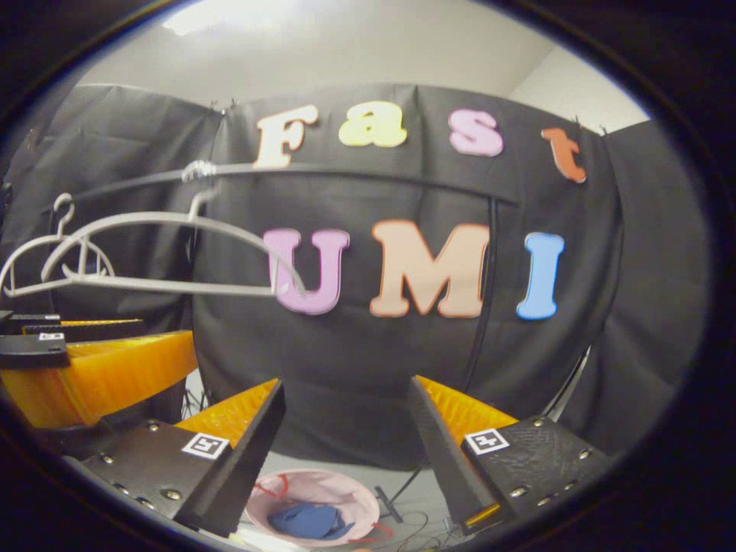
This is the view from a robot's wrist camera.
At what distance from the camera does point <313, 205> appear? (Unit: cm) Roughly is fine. I'd estimate 75 centimetres.
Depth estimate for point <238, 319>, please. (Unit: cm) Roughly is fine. About 77 centimetres from the camera.
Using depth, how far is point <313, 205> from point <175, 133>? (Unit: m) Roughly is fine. It comes to 0.75 metres.
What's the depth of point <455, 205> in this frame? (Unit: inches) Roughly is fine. That's 27 inches.
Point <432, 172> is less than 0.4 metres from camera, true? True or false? false
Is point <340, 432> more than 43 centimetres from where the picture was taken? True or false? true
